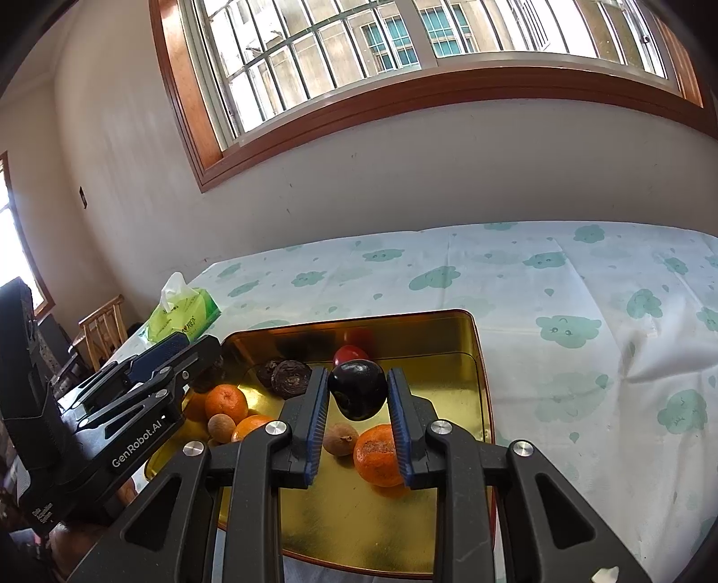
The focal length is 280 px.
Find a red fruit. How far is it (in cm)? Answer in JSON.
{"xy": [345, 349], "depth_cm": 23.5}
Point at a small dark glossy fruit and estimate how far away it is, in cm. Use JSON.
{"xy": [357, 383], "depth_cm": 11.1}
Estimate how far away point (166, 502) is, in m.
0.04
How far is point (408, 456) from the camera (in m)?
0.07
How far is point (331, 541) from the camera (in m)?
0.13
